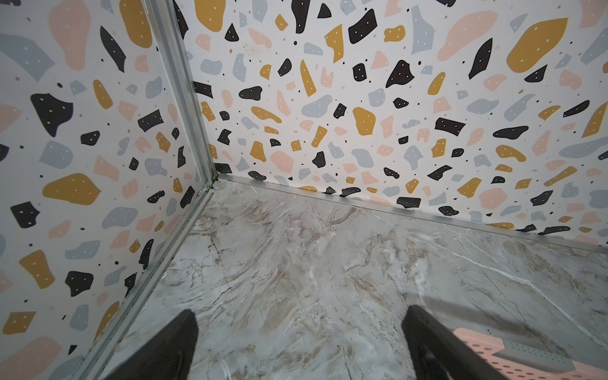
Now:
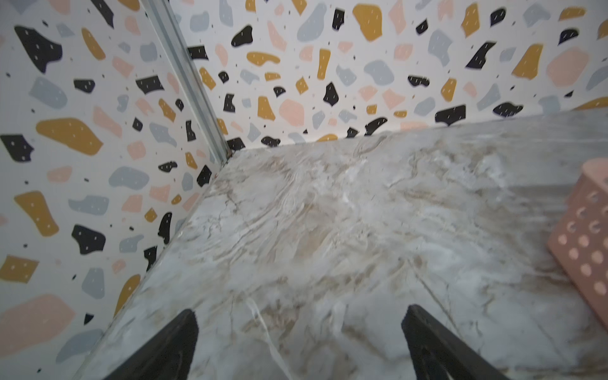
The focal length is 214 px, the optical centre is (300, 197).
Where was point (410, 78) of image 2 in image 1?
[386, 169]
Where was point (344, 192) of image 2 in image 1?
[311, 265]
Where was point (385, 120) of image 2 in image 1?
[359, 190]
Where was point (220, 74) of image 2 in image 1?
[222, 113]
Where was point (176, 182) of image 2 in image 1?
[161, 210]
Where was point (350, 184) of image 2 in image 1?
[317, 258]
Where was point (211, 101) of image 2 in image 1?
[207, 129]
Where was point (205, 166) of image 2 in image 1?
[190, 187]
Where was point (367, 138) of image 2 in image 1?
[341, 203]
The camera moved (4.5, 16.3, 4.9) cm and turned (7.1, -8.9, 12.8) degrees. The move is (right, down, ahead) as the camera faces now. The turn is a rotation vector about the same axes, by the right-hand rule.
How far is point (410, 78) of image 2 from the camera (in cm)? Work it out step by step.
Same point in image 1: (386, 169)
Lens distortion: small, but non-square pixels can throw off triangulation
Depth: about 41.0 cm
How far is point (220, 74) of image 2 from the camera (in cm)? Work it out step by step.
Same point in image 1: (222, 113)
Lens distortion: small, but non-square pixels can throw off triangulation
Depth: about 44.6 cm
